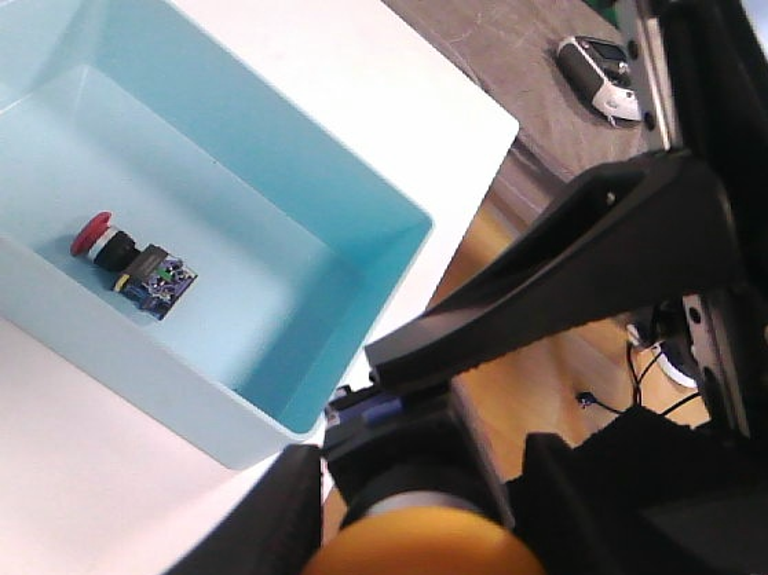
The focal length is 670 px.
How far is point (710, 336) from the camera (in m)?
0.146
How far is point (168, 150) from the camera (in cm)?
56.0
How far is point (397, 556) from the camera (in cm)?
9.1
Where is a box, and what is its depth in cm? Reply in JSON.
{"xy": [132, 120], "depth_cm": 55.0}
